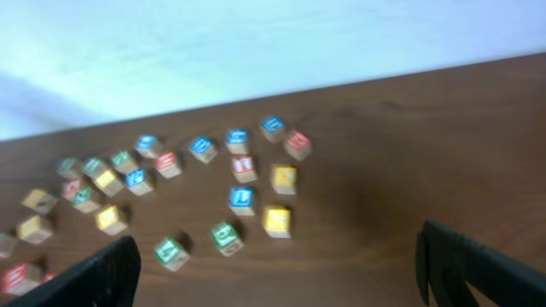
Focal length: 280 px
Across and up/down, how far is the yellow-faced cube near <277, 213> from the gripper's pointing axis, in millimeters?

It's 9 millimeters right and 169 millimeters down in the gripper's frame.

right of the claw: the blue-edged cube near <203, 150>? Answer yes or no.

no

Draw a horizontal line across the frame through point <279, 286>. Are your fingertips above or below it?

The fingertips appear above point <279, 286> in the frame.

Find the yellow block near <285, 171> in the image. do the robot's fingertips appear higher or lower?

The robot's fingertips are lower in the image.

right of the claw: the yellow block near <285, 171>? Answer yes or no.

yes

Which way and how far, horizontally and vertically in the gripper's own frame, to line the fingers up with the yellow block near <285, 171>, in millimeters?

The sideways and vertical offset from the gripper's axis to the yellow block near <285, 171> is 21 millimeters right and 134 millimeters down.

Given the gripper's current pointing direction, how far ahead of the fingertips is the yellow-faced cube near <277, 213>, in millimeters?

About 248 millimeters.

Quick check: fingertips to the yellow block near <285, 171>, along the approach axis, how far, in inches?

Around 12.1 inches forward.

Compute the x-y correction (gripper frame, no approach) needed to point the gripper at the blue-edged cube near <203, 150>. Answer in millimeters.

In the gripper's frame, pointing the fingers straight at the blue-edged cube near <203, 150> calls for a shift of 120 millimeters left and 128 millimeters down.

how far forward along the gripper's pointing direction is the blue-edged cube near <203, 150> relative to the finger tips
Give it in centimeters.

37.1 centimeters or so.

